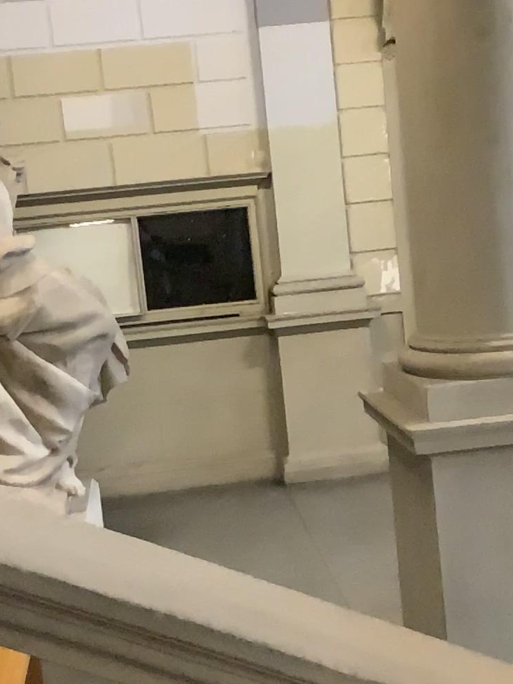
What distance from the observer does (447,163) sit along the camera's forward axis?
4035 millimetres

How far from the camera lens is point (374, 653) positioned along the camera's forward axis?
59.7 inches

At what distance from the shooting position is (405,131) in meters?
4.03

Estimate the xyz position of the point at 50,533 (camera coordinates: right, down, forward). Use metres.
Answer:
(-0.28, 0.26, 1.52)

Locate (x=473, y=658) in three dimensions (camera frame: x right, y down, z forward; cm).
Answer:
(32, 46, 162)

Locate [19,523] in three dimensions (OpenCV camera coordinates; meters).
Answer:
(-0.32, 0.25, 1.52)

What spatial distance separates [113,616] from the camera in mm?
1410

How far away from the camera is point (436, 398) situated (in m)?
3.96

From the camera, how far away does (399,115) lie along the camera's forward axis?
4.03 m

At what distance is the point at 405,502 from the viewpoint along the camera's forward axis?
13.2ft

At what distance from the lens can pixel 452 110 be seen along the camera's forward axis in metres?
4.00

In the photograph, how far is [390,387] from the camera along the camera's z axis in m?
4.06
